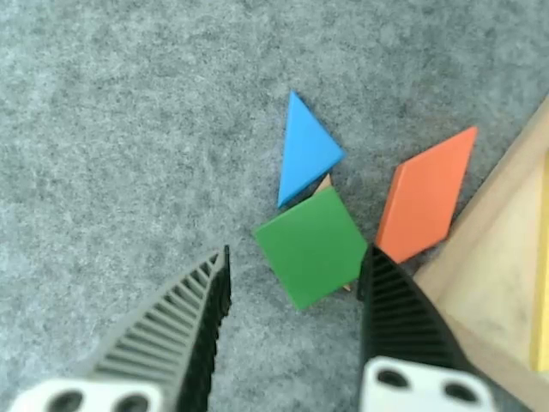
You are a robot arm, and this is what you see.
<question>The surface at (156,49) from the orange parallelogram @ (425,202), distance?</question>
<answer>Taking depth into account, the surface at (156,49) and the orange parallelogram @ (425,202) are 11.4 cm apart.</answer>
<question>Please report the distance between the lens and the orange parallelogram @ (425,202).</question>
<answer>In camera coordinates, the orange parallelogram @ (425,202) has a depth of 14.3 cm.</answer>
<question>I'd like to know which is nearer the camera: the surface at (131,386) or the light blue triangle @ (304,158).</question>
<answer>Checking the surface at (131,386) against the light blue triangle @ (304,158), the one with less depth is the surface at (131,386).</answer>
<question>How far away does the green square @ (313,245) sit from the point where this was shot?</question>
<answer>Measured from the camera, the green square @ (313,245) is 13.4 cm away.</answer>
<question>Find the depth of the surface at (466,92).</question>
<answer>The distance between the lens and the surface at (466,92) is 15.3 cm.</answer>
